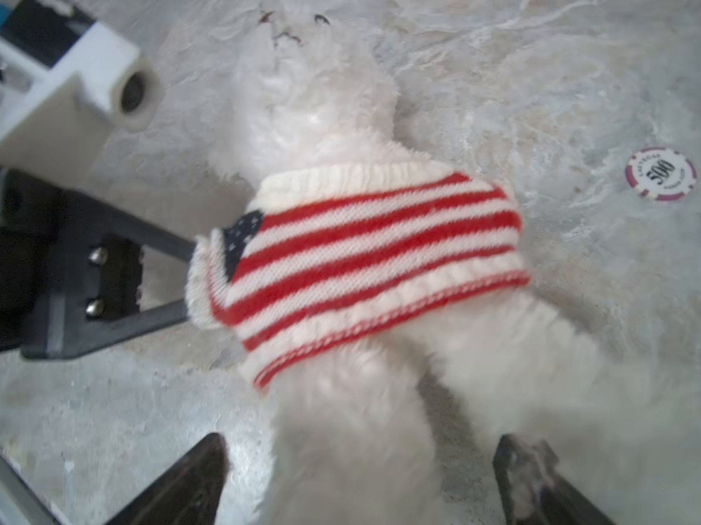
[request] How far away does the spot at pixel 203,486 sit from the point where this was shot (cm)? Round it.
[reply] 8 centimetres.
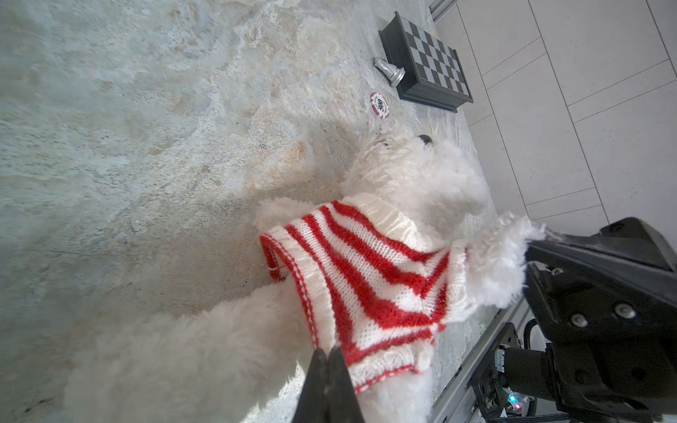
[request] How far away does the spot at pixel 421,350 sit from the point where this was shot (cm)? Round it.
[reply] 11 centimetres.
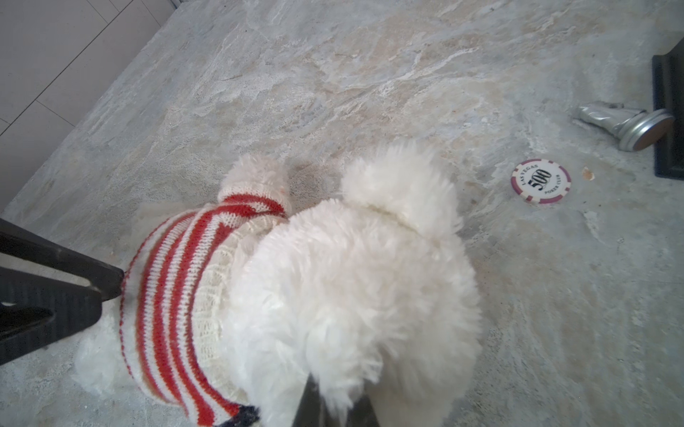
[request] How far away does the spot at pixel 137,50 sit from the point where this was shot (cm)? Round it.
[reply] 58 centimetres.
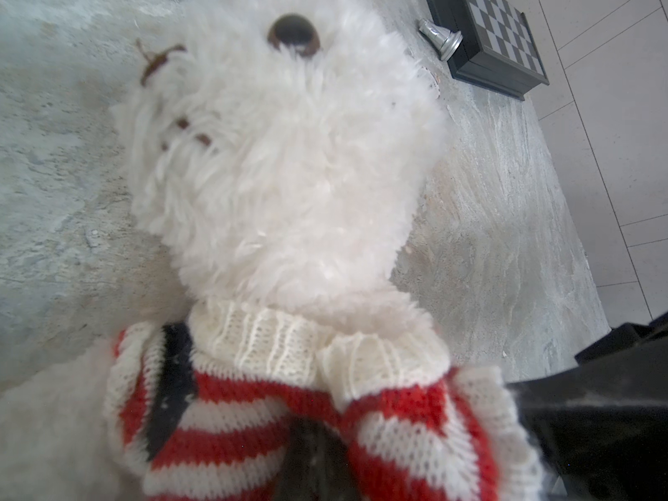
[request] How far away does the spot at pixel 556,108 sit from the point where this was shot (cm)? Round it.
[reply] 60 centimetres.
